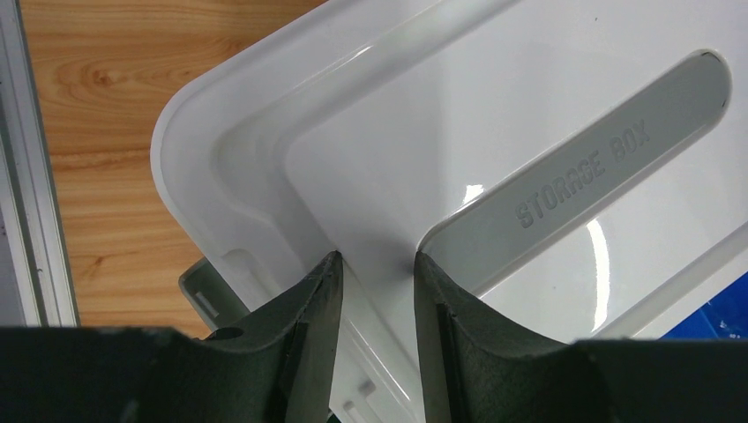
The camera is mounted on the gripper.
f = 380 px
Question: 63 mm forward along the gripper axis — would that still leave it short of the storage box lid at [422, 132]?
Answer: no

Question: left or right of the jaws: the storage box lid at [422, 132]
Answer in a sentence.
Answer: Measured against the claw, the storage box lid at [422, 132] lies right.

